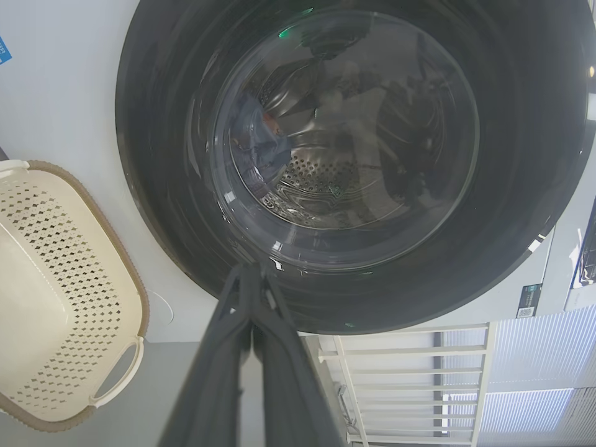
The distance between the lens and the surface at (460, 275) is 14.5 inches.
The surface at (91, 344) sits 16.3 inches from the camera.
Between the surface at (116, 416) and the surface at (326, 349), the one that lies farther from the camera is the surface at (326, 349).
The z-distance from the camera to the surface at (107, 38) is 11.2 inches.
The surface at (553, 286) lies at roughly 16.3 inches from the camera.
